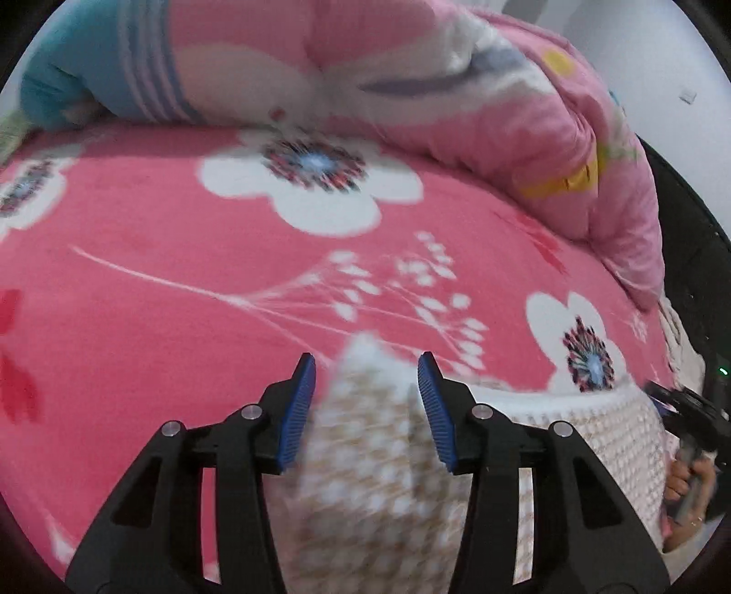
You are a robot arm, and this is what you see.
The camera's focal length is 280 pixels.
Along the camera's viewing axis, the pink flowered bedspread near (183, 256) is 16.4 centimetres out.
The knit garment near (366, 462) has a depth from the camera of 10.7 centimetres.
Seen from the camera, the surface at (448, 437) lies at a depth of 7.0 centimetres.
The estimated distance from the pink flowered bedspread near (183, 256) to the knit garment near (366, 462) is 17.3 centimetres.
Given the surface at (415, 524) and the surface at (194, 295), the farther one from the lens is the surface at (194, 295).
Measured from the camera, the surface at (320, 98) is 27.6 centimetres away.
